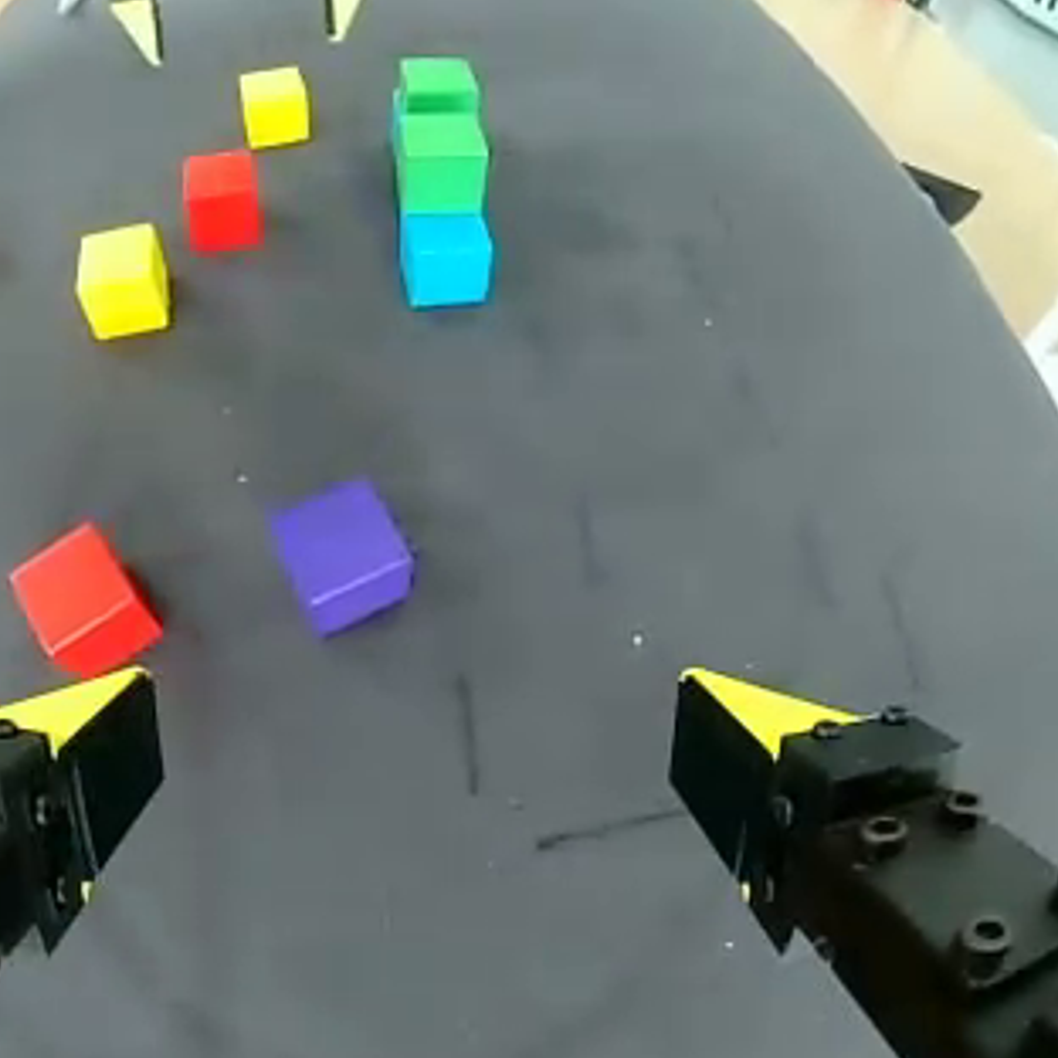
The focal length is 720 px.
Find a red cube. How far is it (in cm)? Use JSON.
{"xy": [86, 608], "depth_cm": 17.1}
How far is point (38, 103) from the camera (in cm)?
36.3
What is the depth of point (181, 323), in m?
0.266
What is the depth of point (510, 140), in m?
0.351
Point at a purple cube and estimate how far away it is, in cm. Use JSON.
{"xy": [340, 547], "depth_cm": 18.8}
